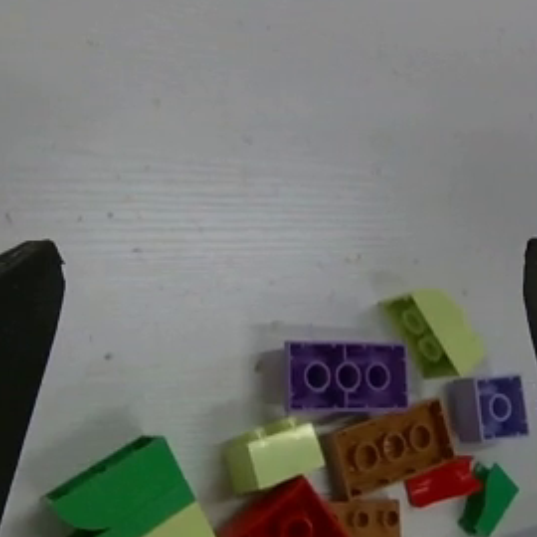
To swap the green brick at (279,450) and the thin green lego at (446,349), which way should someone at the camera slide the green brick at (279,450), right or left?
right
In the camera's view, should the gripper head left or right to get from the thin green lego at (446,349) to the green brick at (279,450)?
left
